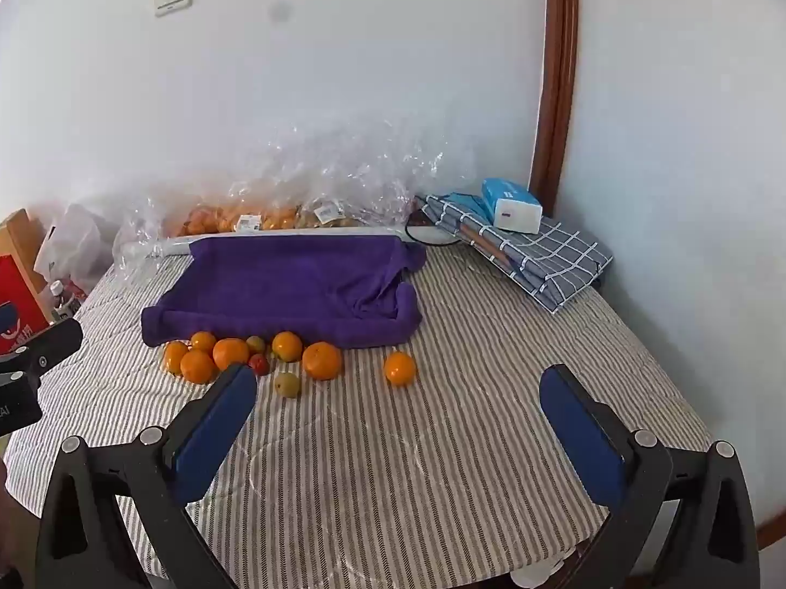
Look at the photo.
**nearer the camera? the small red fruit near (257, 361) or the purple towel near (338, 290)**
the small red fruit

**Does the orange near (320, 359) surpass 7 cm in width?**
nope

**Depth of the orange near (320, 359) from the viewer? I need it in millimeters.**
328 mm

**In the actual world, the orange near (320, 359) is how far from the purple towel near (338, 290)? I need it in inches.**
5.6 in

